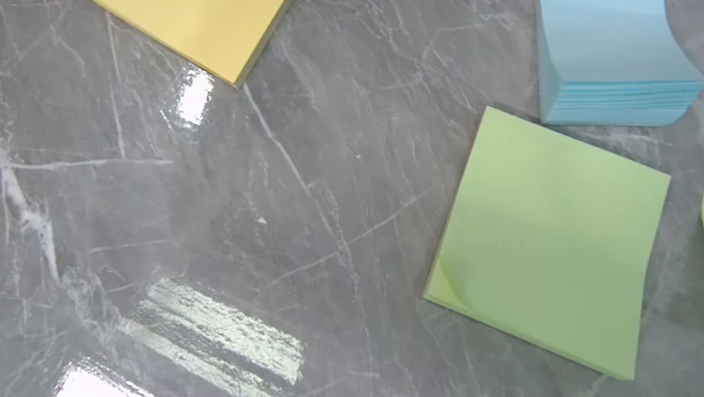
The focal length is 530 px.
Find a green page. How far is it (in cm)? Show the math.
Position in the image: (542, 262)
Edge pixels: (454, 204), (645, 276)
Apparent size = sqrt((645 - 454)^2 + (276 - 204)^2) = 204 px
True size ≈ 7.7 cm
Depth = focal length * true size / apparent size = 530 * 7.7 / 204 = 20.0 cm
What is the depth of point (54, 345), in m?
0.21
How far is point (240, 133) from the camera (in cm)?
22.7
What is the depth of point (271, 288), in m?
0.22
